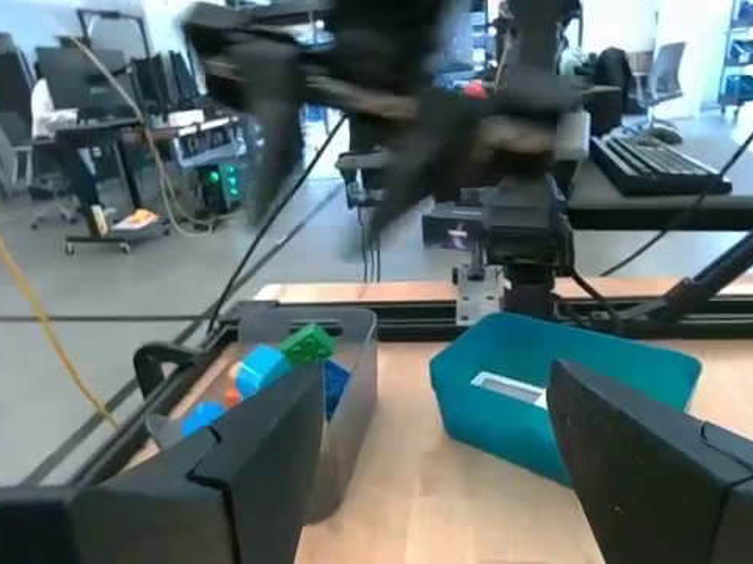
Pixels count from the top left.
<question>Sideways distance, fingertips to the green plastic block seen at (309,345), in cm?</question>
<answer>left: 8.1</answer>
<question>To grab the teal bin seen at (512,345), do I steer left or right?</question>
<answer>right</answer>
